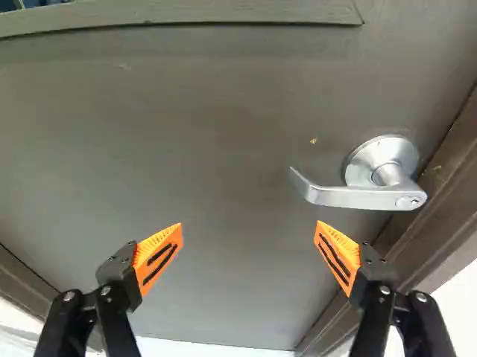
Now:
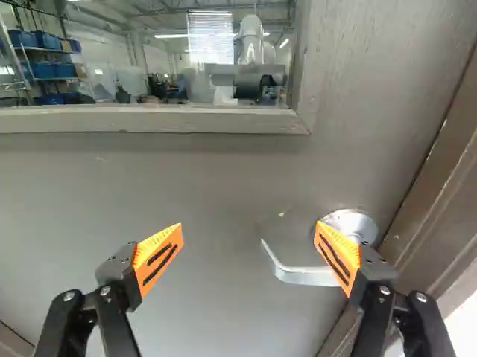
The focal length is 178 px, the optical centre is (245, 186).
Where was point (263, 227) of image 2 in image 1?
[294, 157]
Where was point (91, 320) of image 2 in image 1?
on the gripper
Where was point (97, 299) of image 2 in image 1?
on the gripper
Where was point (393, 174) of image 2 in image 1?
[444, 91]
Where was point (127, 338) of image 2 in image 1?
on the gripper
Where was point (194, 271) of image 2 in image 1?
[220, 208]
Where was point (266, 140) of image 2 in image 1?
[308, 45]
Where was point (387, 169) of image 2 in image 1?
[437, 85]
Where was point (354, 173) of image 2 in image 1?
[401, 89]
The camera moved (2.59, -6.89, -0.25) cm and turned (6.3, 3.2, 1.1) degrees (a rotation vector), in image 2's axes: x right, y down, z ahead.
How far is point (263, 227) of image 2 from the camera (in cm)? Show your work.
In image 1: (294, 157)
Lens distortion: small
With the camera's turn undone = (294, 157) rotated by (-6.3, -3.2, -1.1) degrees = (283, 176)
Disparity in y = 176 - 227 = -51 px
Pixels from centre = 176 - 186 = -10 px
Depth = (focal length * move down - pixels from centre * move ahead) / disparity = (178 * (-6.89) - (-10) * (-0.25)) / (-51) = (-1226.42 - 2.5) / (-51) = -1228.92 / (-51) = 24.1 cm
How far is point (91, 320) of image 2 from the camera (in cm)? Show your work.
In image 1: it moves with the camera, so can't triangulate
Estimated depth ~ 10.1 cm
